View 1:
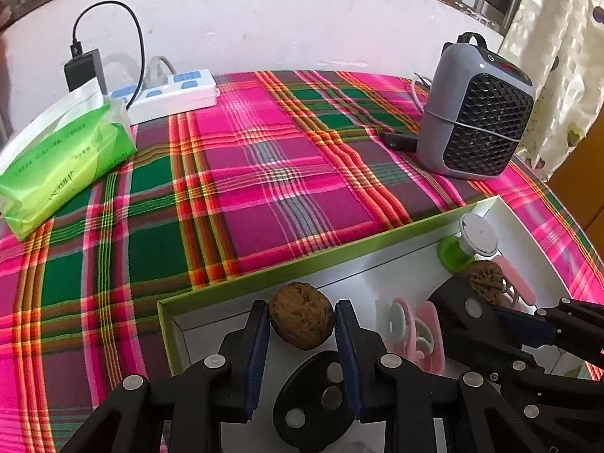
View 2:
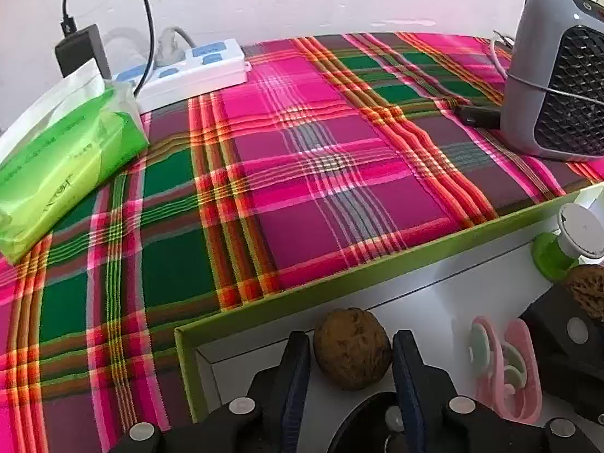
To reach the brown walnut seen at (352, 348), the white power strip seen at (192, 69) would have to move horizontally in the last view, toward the right.
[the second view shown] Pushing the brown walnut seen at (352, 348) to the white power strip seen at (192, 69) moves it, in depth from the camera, farther
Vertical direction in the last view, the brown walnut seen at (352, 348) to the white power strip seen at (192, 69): up.
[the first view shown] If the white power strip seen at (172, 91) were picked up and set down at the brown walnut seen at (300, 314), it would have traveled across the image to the right.
